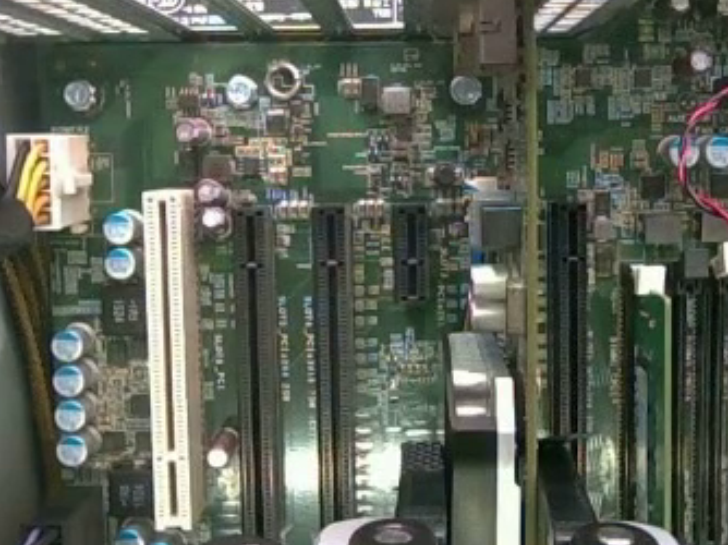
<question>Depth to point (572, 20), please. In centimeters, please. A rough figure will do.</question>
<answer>I'd estimate 19 cm.</answer>
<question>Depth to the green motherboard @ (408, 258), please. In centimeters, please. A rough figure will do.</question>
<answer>I'd estimate 23 cm.</answer>
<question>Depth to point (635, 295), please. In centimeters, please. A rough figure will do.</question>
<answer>I'd estimate 22 cm.</answer>
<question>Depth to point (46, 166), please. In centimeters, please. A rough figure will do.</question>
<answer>I'd estimate 21 cm.</answer>
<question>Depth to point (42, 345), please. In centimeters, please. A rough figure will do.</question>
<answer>I'd estimate 23 cm.</answer>
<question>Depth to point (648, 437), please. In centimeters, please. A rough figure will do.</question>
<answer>I'd estimate 23 cm.</answer>
